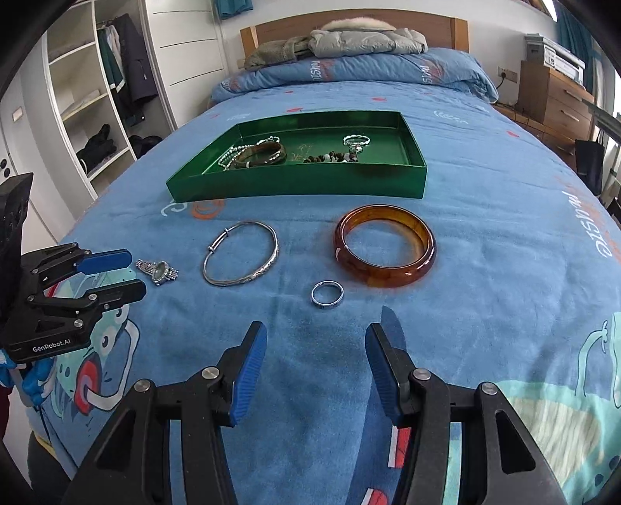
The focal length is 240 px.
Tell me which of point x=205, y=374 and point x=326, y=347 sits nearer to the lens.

Point x=205, y=374 is in front.

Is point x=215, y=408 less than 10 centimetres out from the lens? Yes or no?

Yes.

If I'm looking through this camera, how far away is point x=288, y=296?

The depth is 15.9 centimetres.

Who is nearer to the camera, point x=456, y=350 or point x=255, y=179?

Closer: point x=456, y=350

